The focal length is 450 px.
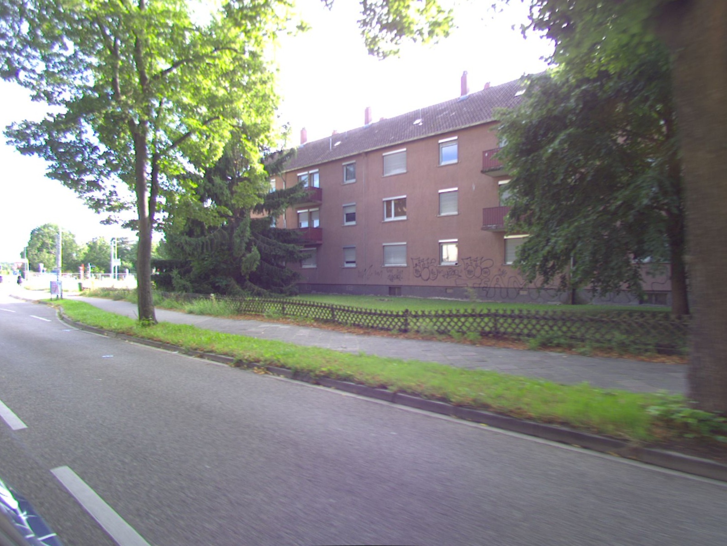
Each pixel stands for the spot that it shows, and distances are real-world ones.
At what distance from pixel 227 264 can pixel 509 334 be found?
65.0 ft

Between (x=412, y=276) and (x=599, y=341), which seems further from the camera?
(x=412, y=276)

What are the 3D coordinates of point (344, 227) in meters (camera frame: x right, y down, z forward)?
(-1.28, -2.98, 30.83)

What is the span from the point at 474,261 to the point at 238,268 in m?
13.2

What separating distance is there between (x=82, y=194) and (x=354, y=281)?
18.7 metres

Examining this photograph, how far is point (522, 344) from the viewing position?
8982 mm

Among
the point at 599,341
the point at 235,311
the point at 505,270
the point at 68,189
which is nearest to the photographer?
the point at 599,341

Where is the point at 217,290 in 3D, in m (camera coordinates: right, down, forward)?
(-7.98, 0.90, 24.93)

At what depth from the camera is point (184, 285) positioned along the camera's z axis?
2395 centimetres

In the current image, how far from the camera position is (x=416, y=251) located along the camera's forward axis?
87.0ft

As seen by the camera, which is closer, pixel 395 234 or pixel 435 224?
pixel 435 224

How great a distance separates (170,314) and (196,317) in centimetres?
354

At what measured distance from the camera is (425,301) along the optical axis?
26199 mm

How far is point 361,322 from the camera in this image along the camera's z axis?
39.0 feet

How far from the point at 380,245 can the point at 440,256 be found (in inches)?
177

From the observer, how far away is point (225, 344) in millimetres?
10200

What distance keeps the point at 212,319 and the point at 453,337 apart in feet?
32.3

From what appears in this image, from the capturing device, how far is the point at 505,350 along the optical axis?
8828mm

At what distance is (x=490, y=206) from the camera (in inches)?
919

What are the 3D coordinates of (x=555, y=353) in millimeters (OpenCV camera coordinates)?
(3490, 1425, 8203)

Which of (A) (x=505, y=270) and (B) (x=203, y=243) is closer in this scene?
(A) (x=505, y=270)

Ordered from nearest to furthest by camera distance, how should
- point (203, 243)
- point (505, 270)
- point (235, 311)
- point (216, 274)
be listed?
point (235, 311) < point (505, 270) < point (203, 243) < point (216, 274)

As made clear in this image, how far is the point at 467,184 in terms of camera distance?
79.5 ft
